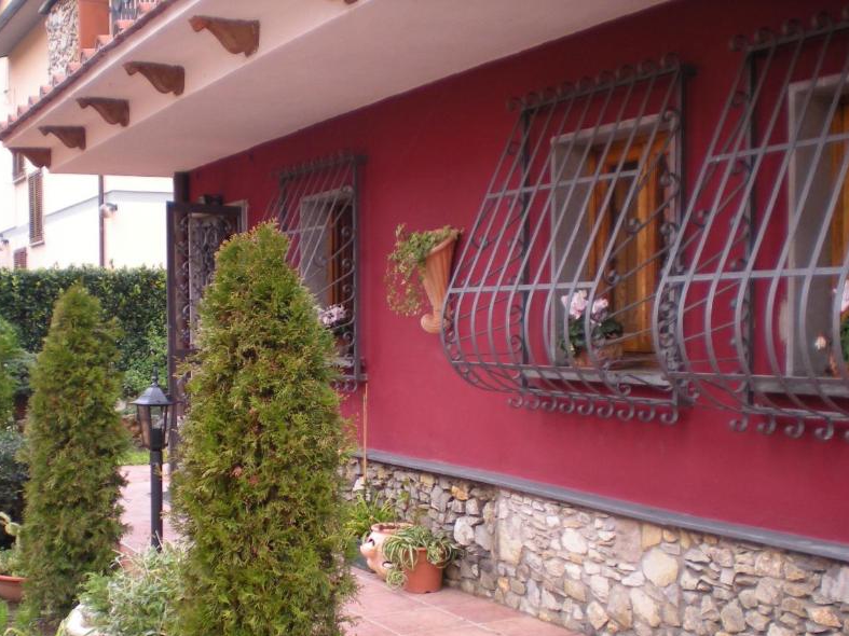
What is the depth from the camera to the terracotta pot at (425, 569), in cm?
663.3
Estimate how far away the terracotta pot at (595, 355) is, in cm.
549.2
